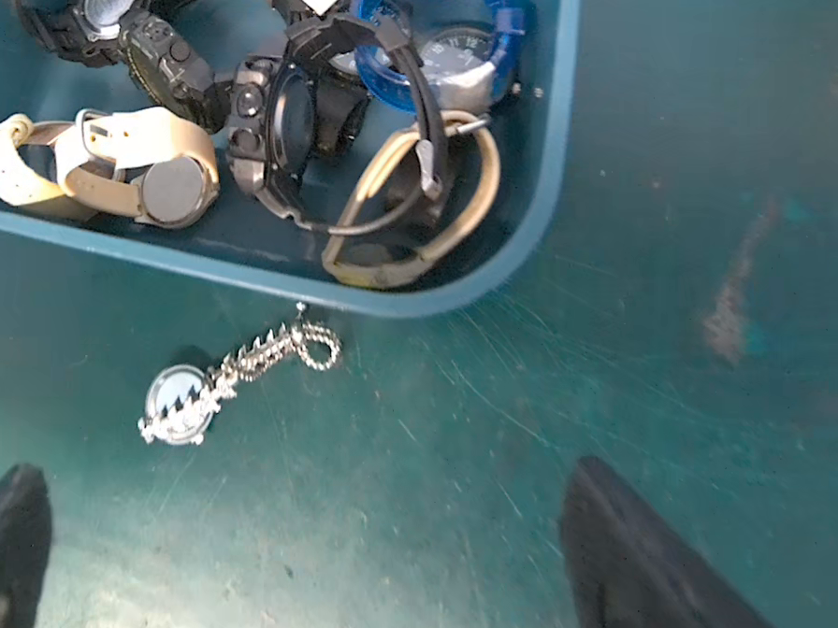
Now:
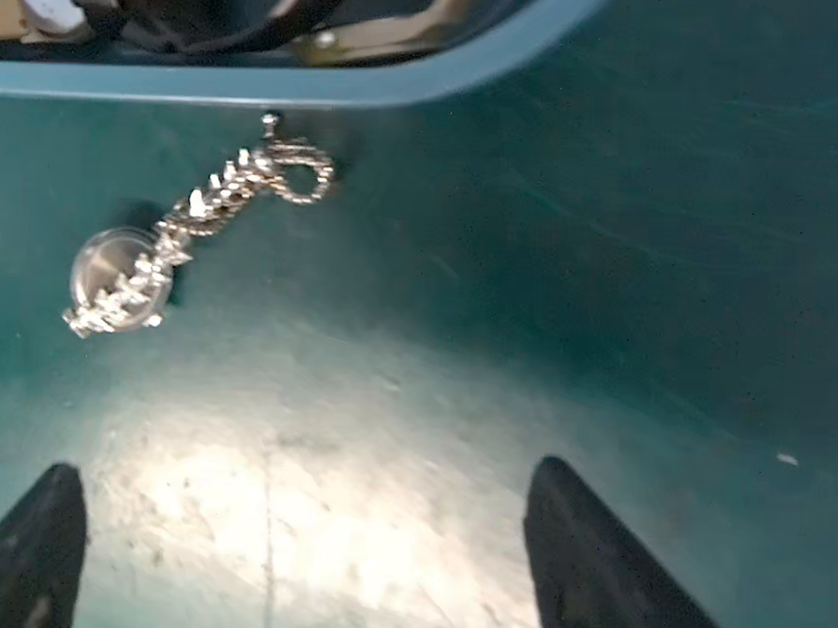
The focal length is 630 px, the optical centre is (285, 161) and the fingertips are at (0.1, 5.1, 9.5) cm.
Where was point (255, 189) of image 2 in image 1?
[285, 353]
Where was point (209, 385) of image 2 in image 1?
[227, 497]
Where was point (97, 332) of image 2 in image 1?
[159, 440]
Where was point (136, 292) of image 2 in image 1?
[192, 415]
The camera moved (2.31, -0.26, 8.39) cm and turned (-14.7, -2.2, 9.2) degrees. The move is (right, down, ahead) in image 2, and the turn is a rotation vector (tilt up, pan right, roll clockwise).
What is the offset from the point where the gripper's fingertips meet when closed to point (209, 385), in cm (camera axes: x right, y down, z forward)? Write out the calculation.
Same point in image 1: (227, 497)
Lens distortion: small
With the camera's turn undone = (227, 497) rotated by (14.7, 2.2, -9.2) degrees = (293, 314)
Disparity in x = 293 - 209 = 84 px
Pixels from centre = 293 - 285 = 8 px
Depth = (focal length · move right - pixels from centre · move ahead) / disparity = (630 · 2.31 - 8 · 8.39) / 84 = (1455.3 - 67.12) / 84 = 1388.18 / 84 = 16.5 cm
Right of the camera ≈ -2.0 cm
Down from the camera ≈ 5.5 cm
Offset = (right, down, depth) - fingertips = (-2.0, 5.5, 16.5) - (0.1, 5.1, 9.5) = (-2.1, 0.4, 7.0) cm
Between the fingers? no
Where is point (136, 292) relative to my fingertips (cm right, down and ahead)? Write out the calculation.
Same point in image 1: (192, 415)
Lens distortion: small
With the camera's turn undone = (192, 415) rotated by (14.7, 2.2, -9.2) degrees = (248, 250)
Disparity in x = 248 - 136 = 112 px
Pixels from centre = 248 - 285 = -37 px
Depth = (focal length · move right - pixels from centre · move ahead) / disparity = (630 · 2.31 - (-37) · 8.39) / 112 = (1455.3 - (-310.43)) / 112 = 1765.73 / 112 = 15.8 cm
Right of the camera ≈ -3.8 cm
Down from the camera ≈ 3.1 cm
Offset = (right, down, depth) - fingertips = (-3.8, 3.1, 15.8) - (0.1, 5.1, 9.5) = (-3.9, -2.0, 6.3) cm
Between the fingers? no
